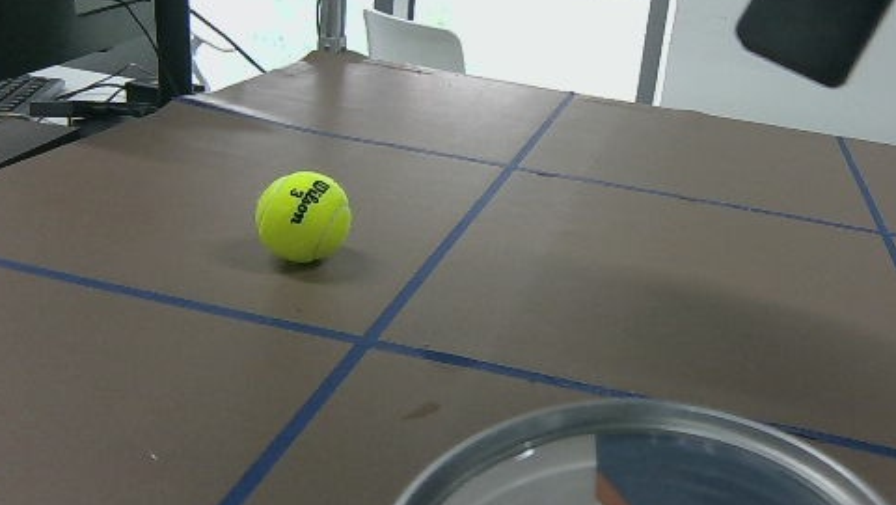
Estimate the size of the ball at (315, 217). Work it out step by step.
True size ≈ 6.8 cm
Endpoints: (256, 217), (351, 217)
Apparent size = 351 - 256 = 95 px
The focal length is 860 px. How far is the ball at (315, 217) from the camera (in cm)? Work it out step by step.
Distance from the camera = focal length × true size / apparent size = 860 × 6.8 / 95 = 61.6 cm
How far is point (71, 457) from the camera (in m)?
0.425
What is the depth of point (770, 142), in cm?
117.8
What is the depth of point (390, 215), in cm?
76.7
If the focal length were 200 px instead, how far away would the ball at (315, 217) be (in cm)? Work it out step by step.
Distance from the camera = focal length × true size / apparent size = 200 × 6.8 / 95 = 14.3 cm
